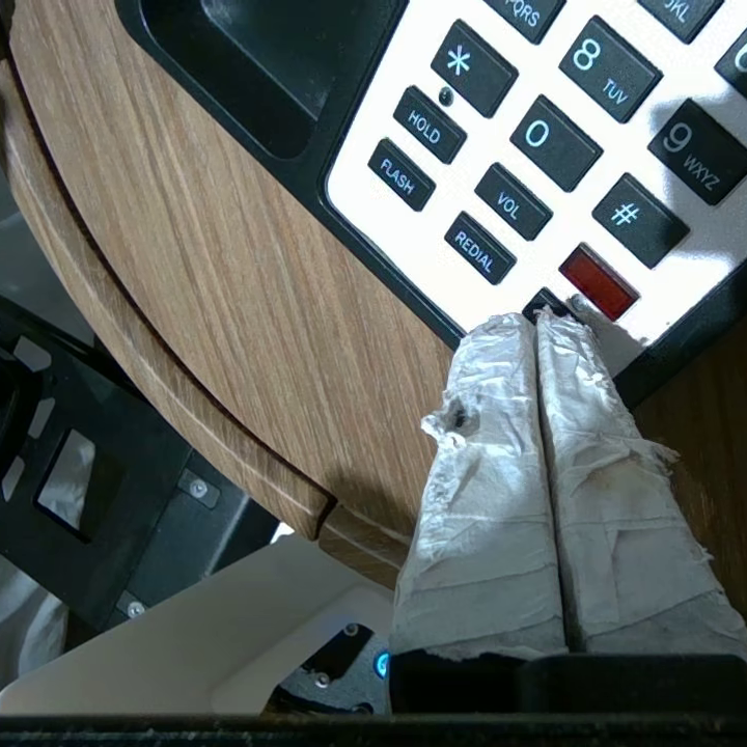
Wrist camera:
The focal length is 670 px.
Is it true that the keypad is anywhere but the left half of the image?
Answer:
yes
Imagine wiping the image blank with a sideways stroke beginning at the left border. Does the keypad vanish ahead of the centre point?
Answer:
no
